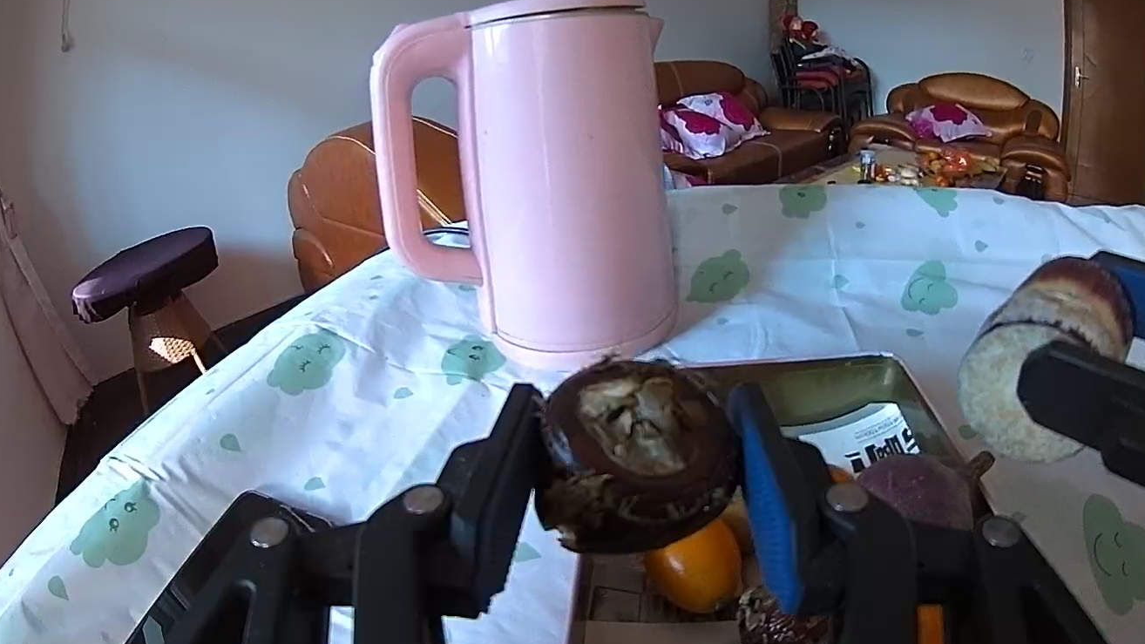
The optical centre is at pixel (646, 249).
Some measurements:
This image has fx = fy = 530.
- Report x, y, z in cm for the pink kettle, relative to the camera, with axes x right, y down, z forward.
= -3.9, 0.0, 31.9
